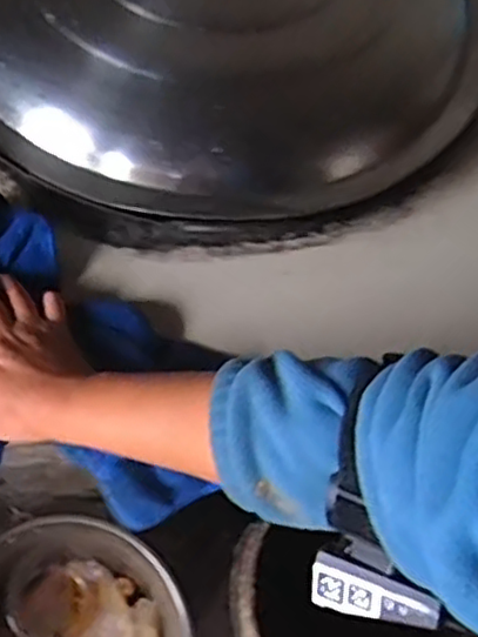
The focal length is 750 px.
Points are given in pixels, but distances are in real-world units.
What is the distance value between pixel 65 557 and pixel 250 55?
2.565ft

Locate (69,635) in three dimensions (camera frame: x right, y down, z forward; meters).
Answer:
(-0.231, 0.428, 1.051)

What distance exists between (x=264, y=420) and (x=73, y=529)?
0.699 metres

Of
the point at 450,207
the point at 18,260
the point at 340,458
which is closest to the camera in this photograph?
the point at 340,458

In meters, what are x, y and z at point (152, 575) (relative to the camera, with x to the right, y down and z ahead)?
(-0.116, 0.336, 1.017)

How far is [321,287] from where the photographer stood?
2.223 ft

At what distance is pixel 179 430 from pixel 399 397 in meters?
0.160

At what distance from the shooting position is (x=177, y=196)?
0.599 metres

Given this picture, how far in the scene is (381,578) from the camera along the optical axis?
40.2cm

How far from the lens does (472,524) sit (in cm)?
29.6

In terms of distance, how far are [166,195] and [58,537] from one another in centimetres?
63.4

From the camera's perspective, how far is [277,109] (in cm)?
63.9

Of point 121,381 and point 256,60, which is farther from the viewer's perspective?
point 256,60

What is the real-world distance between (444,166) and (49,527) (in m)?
0.688

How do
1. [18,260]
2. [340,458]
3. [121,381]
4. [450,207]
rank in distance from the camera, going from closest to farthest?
[340,458] → [121,381] → [18,260] → [450,207]

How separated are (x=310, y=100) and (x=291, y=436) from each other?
0.367 meters

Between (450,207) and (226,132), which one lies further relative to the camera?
(450,207)

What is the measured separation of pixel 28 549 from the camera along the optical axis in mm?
1047

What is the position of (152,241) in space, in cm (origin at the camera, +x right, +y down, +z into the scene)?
(-7.4, -6.6, 63.2)

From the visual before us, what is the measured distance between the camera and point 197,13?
24.07 inches

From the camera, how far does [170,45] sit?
596mm

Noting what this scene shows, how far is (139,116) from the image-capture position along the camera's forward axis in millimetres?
594
